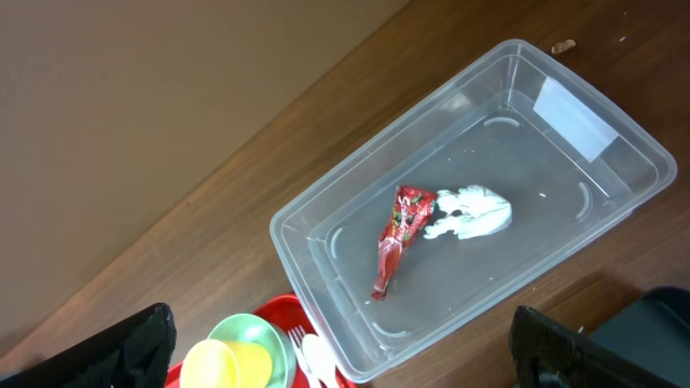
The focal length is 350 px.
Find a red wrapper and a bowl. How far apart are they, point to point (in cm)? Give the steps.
Red wrapper: pixel (415, 199), depth ≈ 40.2 cm
Bowl: pixel (243, 328), depth ≈ 41.5 cm
Gap across the image ≈ 25.3 cm
Depth gap = 41.5 - 40.2 = 1.3 cm
Distance = sqrt(gap across the image^2 + depth gap^2) = sqrt(25.3^2 + 1.3^2) = 25.3 cm
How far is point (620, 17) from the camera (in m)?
0.402
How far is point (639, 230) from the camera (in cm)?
34.1
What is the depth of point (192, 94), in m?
0.432
